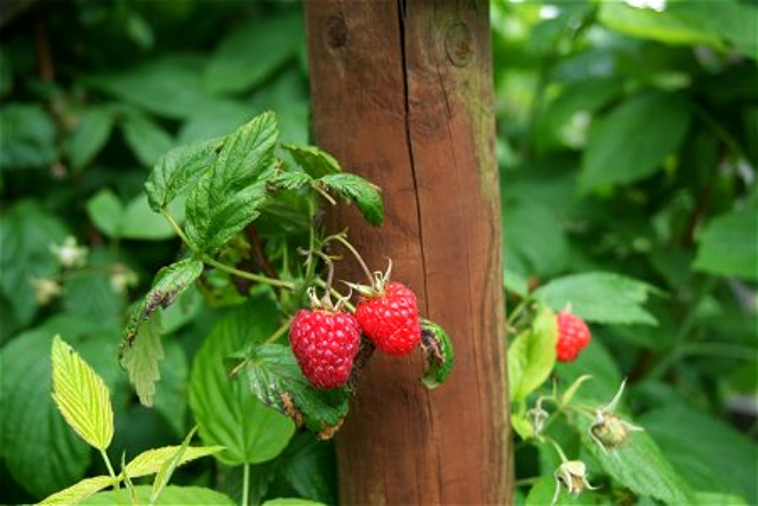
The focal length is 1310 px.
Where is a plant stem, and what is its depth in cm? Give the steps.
Pixel: (248, 274)
Edges: (202, 260), (293, 289)
Span in the image = √((293 - 202)² + (289 - 260)²) = 96 px
Physical span ≈ 2.8 cm
Depth = focal length × physical span / span in the image = 1310 × 2.8 / 96 = 38.2 cm
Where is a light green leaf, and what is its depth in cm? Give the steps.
Pixel: (231, 393)
Edges: (231, 314), (240, 464)
Span in the image = √((240 - 231)² + (464 - 314)²) = 150 px
Physical span ≈ 4.8 cm
Depth = focal length × physical span / span in the image = 1310 × 4.8 / 150 = 41.9 cm
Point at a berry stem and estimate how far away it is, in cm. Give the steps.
Pixel: (354, 253)
Edges: (336, 235), (373, 285)
Span in the image = √((373 - 336)² + (285 - 235)²) = 62 px
Physical span ≈ 1.8 cm
Depth = focal length × physical span / span in the image = 1310 × 1.8 / 62 = 38.0 cm
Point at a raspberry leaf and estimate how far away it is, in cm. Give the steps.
Pixel: (437, 355)
Edges: (433, 322), (438, 385)
Span in the image = √((438 - 433)² + (385 - 322)²) = 63 px
Physical span ≈ 1.8 cm
Depth = focal length × physical span / span in the image = 1310 × 1.8 / 63 = 37.4 cm
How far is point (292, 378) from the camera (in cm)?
37.3
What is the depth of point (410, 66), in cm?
37.8
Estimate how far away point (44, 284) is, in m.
0.589
